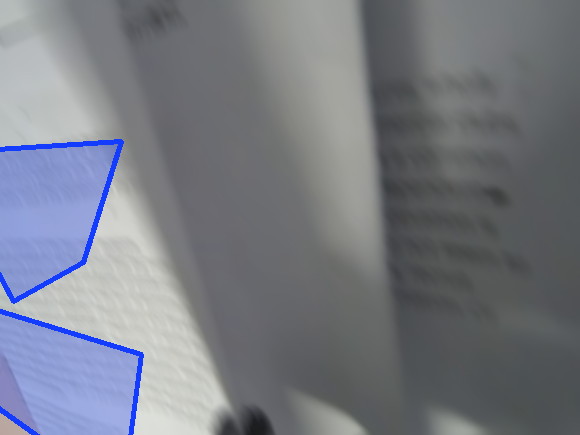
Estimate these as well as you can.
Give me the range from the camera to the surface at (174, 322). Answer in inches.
Seen from the camera, the surface at (174, 322) lies at a depth of 4.4 in.
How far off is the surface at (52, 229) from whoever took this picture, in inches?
Seen from the camera, the surface at (52, 229) lies at a depth of 4.5 in.
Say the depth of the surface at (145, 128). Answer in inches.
By my estimate, the surface at (145, 128) is 3.5 in from the camera.
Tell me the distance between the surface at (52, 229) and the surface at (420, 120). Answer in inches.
A straight line from the surface at (52, 229) to the surface at (420, 120) would be 4.1 in long.
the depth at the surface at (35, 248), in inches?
By my estimate, the surface at (35, 248) is 4.8 in from the camera.
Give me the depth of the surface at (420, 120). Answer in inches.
From where the picture was taken, the surface at (420, 120) is about 2.7 in away.
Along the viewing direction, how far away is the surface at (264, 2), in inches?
The surface at (264, 2) lies at roughly 2.7 in from the camera.
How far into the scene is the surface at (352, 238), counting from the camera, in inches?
The camera sees the surface at (352, 238) at a depth of 3.2 in.
